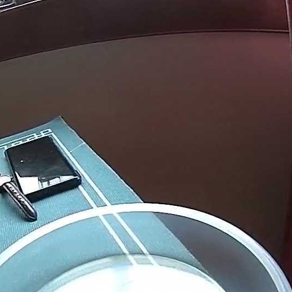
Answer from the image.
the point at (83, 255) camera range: 0.28 meters
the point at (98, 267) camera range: 0.27 meters
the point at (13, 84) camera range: 0.73 meters
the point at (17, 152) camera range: 0.47 meters
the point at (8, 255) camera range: 0.24 meters
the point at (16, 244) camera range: 0.25 meters
